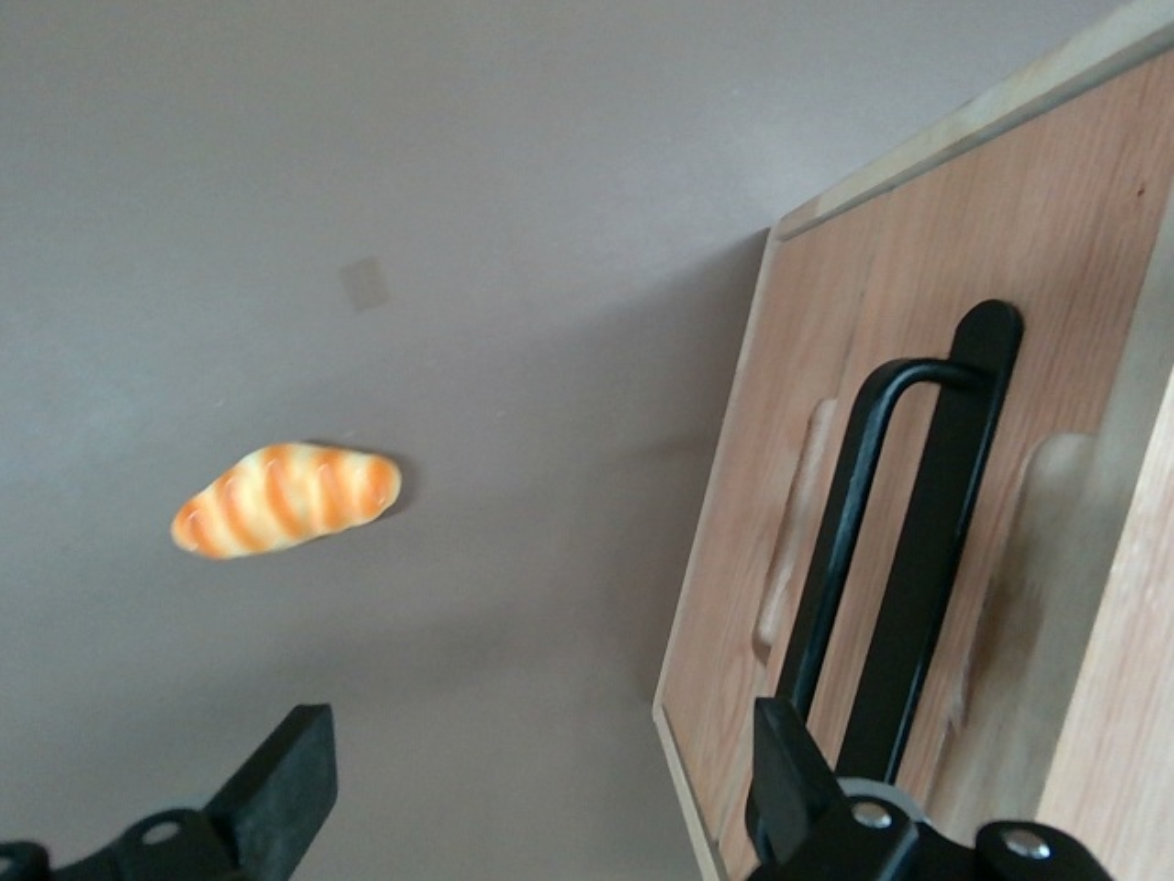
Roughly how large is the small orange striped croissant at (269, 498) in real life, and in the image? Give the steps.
Physical size ~ 13.4 cm
Edges: (171, 529), (392, 461)
Size in pixels = sqrt((392 - 171)**2 + (529 - 461)**2) = 231 px
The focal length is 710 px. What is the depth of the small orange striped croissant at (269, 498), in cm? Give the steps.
Distance = focal length * physical size / size in pixels = 710 * 13.4 / 231 = 41.2 cm
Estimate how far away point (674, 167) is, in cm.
43.8
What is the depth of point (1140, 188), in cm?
16.7
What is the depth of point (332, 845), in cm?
48.1
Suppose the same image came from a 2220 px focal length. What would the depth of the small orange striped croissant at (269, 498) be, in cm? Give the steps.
Distance = focal length * physical size / size in pixels = 2220 * 13.4 / 231 = 128.8 cm
